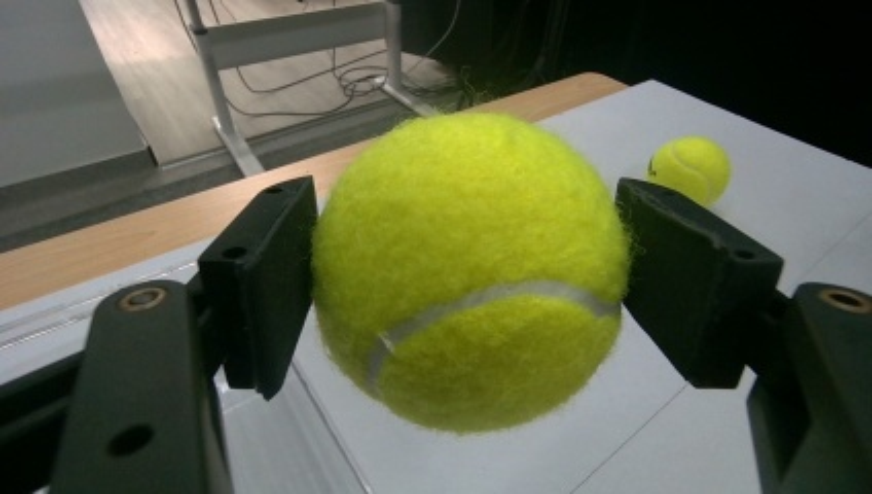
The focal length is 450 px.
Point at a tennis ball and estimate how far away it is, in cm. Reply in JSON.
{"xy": [469, 260], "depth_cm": 7.8}
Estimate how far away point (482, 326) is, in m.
0.078
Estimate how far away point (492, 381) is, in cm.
8.3
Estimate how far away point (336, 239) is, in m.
0.092
